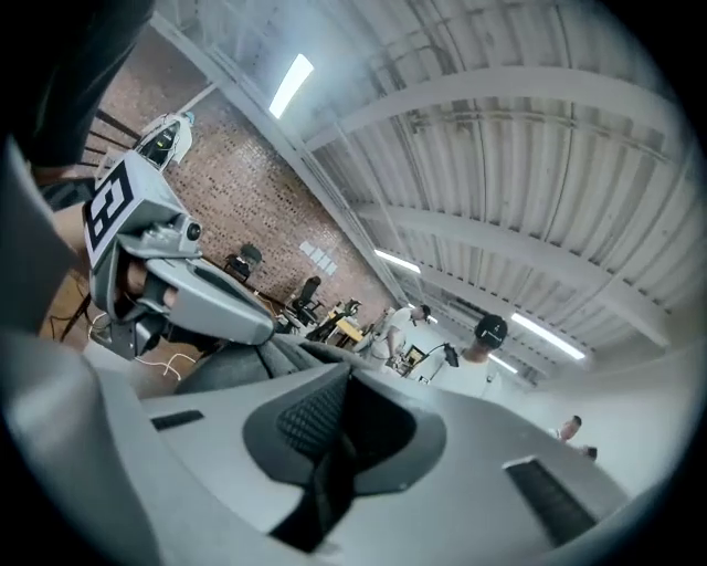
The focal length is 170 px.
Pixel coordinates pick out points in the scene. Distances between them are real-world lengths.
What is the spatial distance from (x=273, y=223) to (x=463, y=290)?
13.470 ft

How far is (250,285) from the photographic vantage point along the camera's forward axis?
333.0 centimetres

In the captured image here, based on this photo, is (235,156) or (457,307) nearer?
(235,156)

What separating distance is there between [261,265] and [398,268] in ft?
10.977

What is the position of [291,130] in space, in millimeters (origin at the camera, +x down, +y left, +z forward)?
(-2523, 1013, 2133)

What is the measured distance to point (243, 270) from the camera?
9.122 feet

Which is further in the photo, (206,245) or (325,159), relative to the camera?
(325,159)

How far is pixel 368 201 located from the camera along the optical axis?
10.898 ft

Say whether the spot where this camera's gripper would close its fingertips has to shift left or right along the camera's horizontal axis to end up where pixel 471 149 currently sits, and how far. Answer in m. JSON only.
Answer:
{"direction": "right", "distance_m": 1.137}

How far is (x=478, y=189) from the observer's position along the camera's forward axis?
1.431 metres

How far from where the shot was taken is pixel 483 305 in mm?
2740

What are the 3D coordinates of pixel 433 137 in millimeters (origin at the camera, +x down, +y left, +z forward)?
(-1489, -838, 1301)

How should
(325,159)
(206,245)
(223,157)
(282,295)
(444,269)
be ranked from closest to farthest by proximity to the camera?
1. (223,157)
2. (206,245)
3. (325,159)
4. (444,269)
5. (282,295)

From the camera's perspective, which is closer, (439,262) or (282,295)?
(439,262)

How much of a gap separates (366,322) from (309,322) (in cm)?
329.1

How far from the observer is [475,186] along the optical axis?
143.4cm

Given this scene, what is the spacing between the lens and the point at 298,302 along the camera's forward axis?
3.692 metres

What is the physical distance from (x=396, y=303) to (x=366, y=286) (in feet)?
3.721

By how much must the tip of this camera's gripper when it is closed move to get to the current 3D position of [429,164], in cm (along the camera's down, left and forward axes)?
(-145.1, -91.8, 153.0)

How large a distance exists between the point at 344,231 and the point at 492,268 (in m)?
3.205

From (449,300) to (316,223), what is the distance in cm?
380.2

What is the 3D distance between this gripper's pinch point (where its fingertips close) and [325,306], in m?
4.925

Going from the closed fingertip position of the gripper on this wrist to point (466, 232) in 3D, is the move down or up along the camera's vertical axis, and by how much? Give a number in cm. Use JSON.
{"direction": "up", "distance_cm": 67.6}

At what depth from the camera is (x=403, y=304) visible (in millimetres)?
5053

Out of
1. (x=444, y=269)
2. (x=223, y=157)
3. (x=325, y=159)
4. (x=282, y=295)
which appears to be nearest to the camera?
(x=223, y=157)

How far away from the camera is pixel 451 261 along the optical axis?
9.606 ft

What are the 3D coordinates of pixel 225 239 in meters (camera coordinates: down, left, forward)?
(-0.812, 2.371, 2.670)
